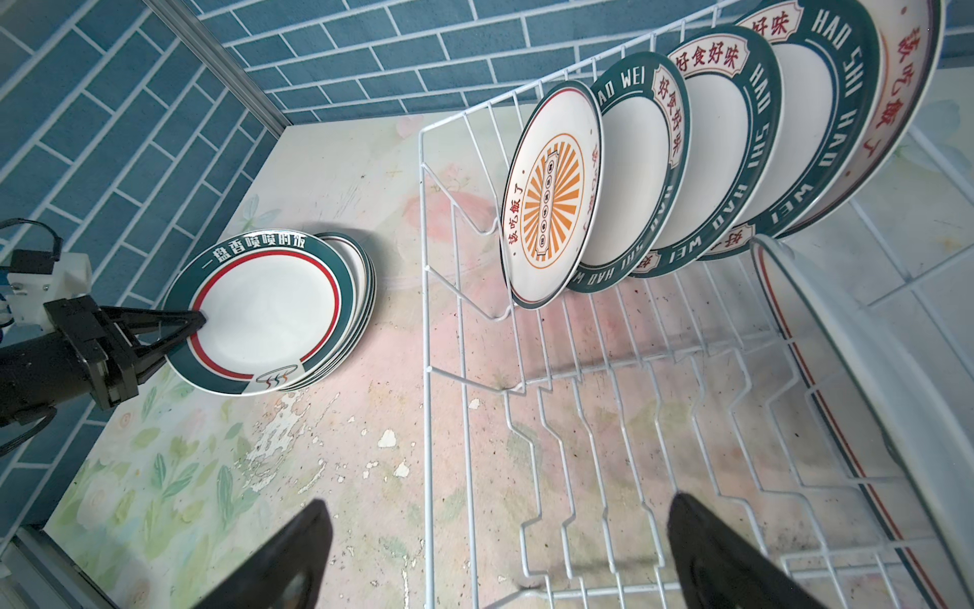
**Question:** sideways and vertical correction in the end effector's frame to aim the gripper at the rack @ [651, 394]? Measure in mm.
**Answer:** Right 139mm, then down 103mm

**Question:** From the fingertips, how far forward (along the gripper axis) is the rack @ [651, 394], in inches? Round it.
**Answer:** About 7in

